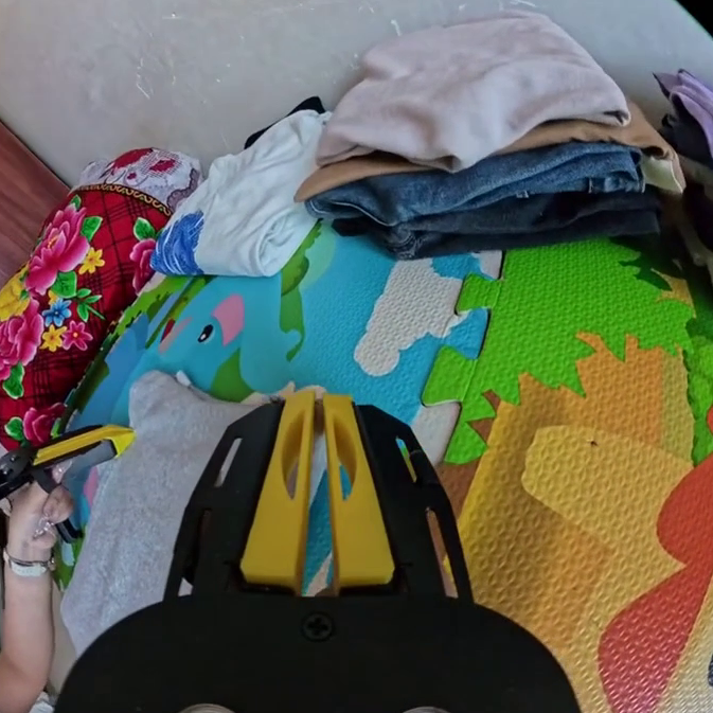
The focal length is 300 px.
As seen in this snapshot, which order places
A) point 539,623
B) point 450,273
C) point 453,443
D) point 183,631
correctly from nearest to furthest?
point 183,631
point 539,623
point 453,443
point 450,273

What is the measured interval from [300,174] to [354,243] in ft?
0.457

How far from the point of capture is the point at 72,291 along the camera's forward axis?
485 mm

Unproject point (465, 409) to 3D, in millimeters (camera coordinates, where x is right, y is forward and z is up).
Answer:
(70, 183, -32)

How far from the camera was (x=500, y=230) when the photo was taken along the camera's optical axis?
23.6cm

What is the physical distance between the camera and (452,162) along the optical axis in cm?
19.3

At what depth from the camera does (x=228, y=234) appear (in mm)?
363

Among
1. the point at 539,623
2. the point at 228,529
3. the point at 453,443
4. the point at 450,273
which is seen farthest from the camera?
the point at 450,273

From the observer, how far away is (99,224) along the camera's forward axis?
52.1 cm

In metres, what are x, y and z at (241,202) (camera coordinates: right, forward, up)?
(-0.158, 0.382, 0.225)

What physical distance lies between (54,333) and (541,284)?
33.15 inches

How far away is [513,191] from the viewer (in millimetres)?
199

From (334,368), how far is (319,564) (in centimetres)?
14.9

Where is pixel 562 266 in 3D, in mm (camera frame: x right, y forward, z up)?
(173, 216, 79)

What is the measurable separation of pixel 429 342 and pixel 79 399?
0.659 metres

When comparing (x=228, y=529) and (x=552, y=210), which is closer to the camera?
(x=228, y=529)

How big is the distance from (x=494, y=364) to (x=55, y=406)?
0.782m

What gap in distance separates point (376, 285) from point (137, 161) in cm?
81.0

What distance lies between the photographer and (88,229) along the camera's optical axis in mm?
515

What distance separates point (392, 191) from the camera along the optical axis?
23.1cm

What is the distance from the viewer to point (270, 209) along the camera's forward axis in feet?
1.155

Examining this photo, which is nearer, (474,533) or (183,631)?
(183,631)

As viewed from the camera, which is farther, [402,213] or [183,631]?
[402,213]
